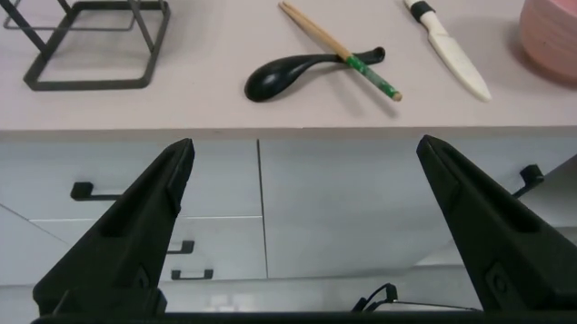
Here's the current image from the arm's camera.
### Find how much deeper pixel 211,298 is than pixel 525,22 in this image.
22.2 inches

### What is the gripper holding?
Nothing

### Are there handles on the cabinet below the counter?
Yes, there are dark handles on its fronts.

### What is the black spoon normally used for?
Scooping or eating food

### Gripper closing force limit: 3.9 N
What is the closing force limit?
The gripper's closing force limit is 3.9 N.

